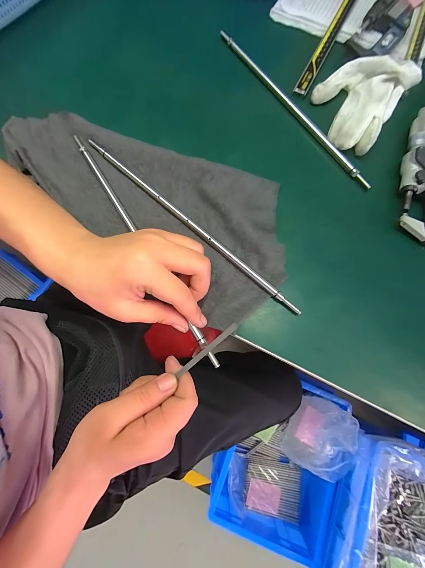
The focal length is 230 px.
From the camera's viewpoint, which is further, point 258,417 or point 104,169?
point 258,417

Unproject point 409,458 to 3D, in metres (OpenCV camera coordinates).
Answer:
(0.453, 0.397, 0.528)

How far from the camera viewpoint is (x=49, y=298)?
403 millimetres

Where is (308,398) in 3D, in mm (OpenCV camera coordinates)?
(290, 342, 697)

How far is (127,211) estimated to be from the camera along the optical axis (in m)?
0.236

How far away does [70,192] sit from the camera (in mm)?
236

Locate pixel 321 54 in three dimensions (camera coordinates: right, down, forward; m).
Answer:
(0.139, -0.292, 0.279)

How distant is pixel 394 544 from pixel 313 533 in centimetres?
18.2

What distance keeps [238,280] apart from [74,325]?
0.243m

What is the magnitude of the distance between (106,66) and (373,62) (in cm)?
43.5

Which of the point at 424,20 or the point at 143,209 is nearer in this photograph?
the point at 143,209

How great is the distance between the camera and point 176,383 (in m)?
0.199

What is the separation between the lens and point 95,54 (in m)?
0.396

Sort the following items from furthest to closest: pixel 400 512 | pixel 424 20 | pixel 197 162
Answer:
1. pixel 400 512
2. pixel 424 20
3. pixel 197 162

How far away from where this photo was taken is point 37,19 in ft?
1.131

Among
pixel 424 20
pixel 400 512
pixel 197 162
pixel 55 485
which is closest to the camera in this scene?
pixel 55 485

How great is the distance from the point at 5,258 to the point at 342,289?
1081 mm

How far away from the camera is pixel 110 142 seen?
244 mm

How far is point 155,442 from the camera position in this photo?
0.176m

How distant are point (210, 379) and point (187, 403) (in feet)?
0.839

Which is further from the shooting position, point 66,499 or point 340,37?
point 340,37

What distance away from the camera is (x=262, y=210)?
0.237 meters

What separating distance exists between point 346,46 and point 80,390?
53.6 centimetres
